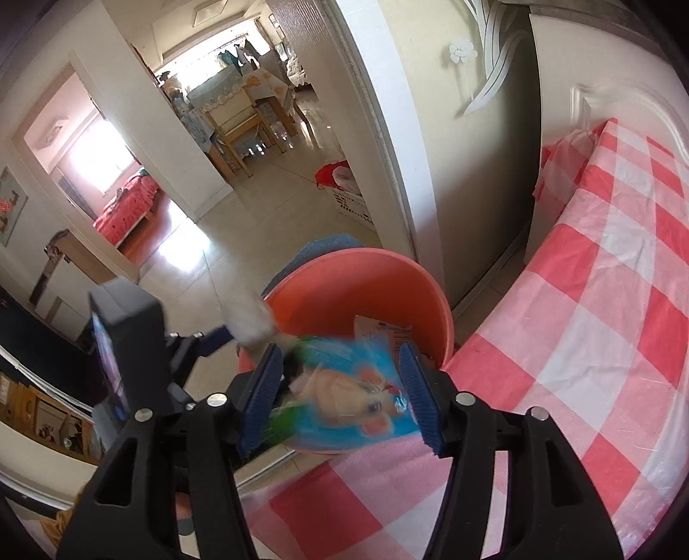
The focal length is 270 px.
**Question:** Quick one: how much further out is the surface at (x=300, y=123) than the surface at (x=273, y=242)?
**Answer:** 1.00 metres

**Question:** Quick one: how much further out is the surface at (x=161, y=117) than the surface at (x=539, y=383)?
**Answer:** 1.21 metres

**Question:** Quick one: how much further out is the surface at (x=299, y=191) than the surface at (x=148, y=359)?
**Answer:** 1.41 metres

